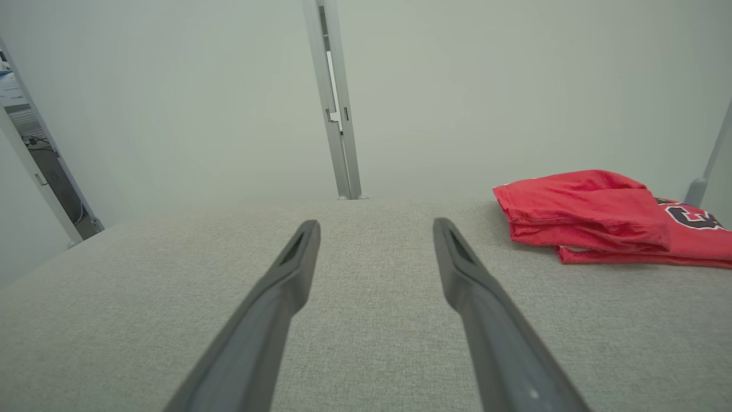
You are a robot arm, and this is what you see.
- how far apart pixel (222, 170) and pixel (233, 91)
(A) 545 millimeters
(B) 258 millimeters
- B
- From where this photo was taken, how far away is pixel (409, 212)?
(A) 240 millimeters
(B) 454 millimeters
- B
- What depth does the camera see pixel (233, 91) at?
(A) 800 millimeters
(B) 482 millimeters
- A
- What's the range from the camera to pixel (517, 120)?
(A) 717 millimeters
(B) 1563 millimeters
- A
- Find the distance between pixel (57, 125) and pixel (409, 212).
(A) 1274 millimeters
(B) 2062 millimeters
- A
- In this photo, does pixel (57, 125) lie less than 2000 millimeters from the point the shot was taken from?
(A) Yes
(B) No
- A
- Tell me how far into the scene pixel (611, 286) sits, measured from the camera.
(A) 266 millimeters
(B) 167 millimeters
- A
